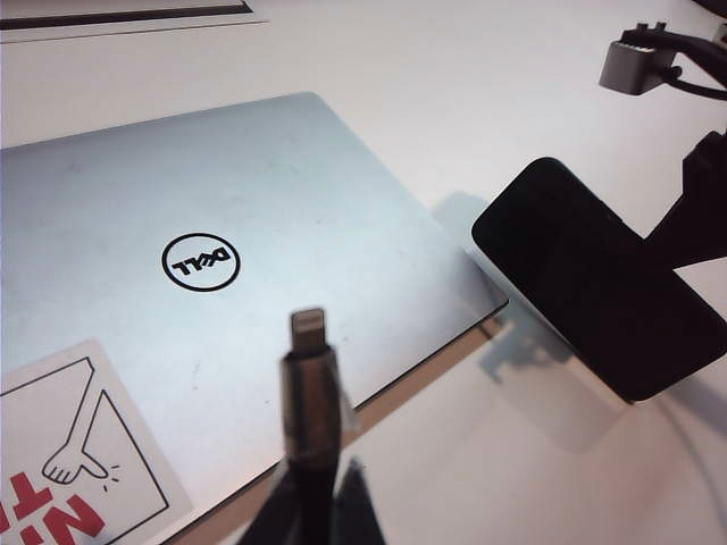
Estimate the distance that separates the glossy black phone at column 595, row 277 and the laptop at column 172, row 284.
252 millimetres
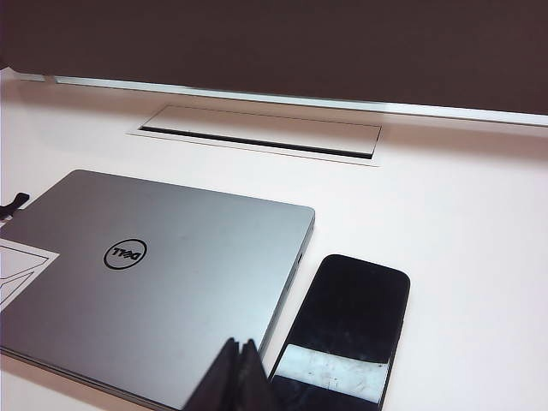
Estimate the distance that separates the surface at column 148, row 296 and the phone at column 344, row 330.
168 millimetres
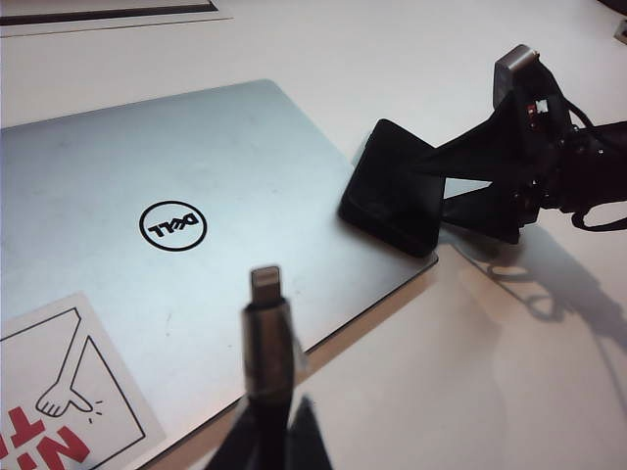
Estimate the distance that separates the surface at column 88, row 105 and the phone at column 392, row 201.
248 millimetres
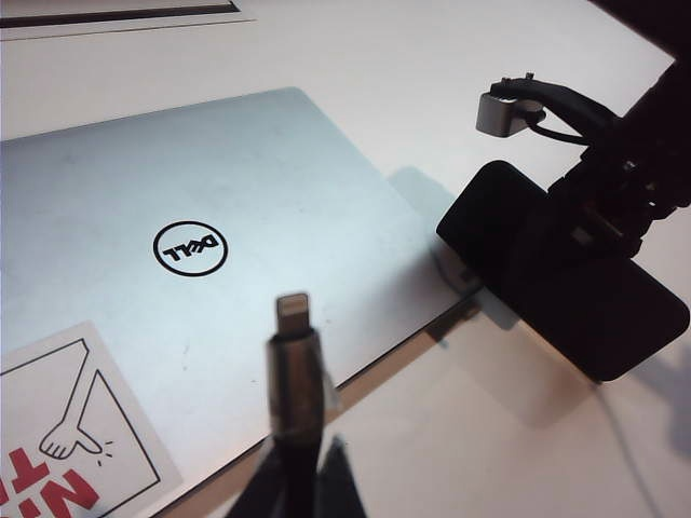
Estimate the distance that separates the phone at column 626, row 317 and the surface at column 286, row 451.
290 millimetres
